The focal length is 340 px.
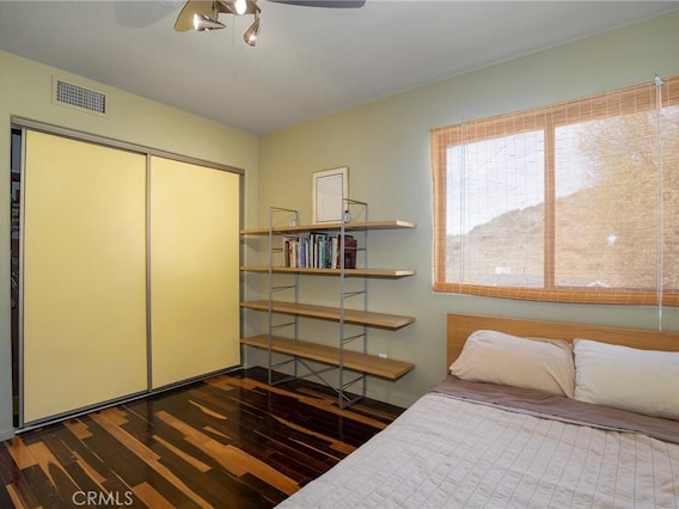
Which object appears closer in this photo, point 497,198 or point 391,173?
point 497,198

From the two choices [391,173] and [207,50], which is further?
[391,173]

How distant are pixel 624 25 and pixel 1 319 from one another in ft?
13.8

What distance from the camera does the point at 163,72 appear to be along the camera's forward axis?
2490 millimetres

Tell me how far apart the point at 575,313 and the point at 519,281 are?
0.36 m

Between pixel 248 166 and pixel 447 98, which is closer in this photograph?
pixel 447 98

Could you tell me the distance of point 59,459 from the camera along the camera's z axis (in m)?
2.05

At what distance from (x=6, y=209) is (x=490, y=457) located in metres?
3.10

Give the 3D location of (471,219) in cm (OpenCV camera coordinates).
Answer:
(96, -26, 246)

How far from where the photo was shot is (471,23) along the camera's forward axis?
1.94m

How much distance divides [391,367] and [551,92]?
2169mm

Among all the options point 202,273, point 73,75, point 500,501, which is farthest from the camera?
point 202,273

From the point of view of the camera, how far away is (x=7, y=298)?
7.45ft

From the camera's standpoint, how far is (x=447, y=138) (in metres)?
2.55

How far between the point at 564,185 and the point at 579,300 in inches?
28.0

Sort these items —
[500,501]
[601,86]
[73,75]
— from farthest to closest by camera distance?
[73,75] → [601,86] → [500,501]

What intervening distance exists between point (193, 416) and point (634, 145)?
341cm

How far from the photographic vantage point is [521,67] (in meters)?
2.26

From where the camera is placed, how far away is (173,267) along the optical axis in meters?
3.15

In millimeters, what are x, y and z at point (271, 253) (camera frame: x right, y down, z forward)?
(-683, -5, 3474)

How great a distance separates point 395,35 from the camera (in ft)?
6.72

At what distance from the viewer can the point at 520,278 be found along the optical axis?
7.42ft

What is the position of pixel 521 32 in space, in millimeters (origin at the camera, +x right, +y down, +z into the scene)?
(1089, -1324, 2020)
